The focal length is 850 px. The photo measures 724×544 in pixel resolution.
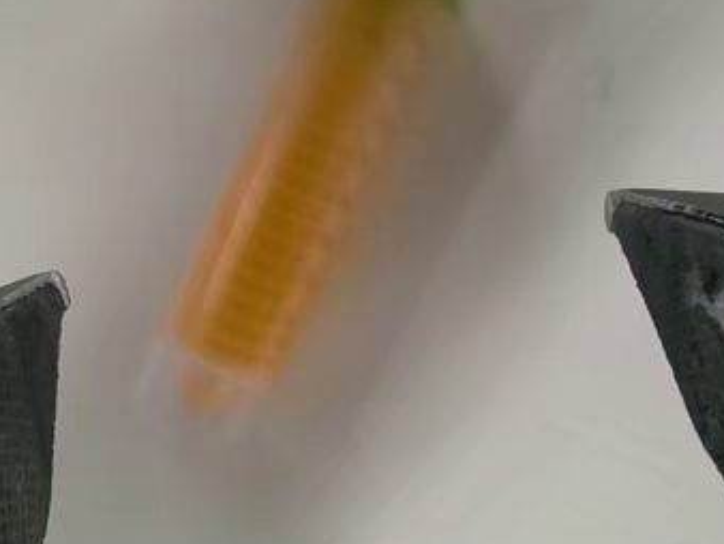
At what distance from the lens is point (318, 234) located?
168 millimetres

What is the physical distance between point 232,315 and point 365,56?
0.057 m

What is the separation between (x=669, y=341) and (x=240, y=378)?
0.319ft

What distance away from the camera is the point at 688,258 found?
0.090 metres

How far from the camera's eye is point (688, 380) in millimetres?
93

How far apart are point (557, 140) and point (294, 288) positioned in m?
0.059

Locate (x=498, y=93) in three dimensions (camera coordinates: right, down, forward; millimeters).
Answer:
(26, -35, 169)

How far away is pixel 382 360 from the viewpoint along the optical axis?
0.174m

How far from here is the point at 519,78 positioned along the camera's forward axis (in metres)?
0.168

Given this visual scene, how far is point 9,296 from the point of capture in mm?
88

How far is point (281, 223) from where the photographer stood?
0.166m

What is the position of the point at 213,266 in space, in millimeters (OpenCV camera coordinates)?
(-30, -1, 171)

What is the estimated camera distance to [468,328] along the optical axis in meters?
0.173

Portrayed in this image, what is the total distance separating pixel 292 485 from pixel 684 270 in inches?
4.21

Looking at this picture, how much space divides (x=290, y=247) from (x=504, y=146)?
46mm

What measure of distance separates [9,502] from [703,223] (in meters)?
0.072

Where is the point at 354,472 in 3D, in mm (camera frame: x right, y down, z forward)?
(-2, 41, 176)

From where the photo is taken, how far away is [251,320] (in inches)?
6.67
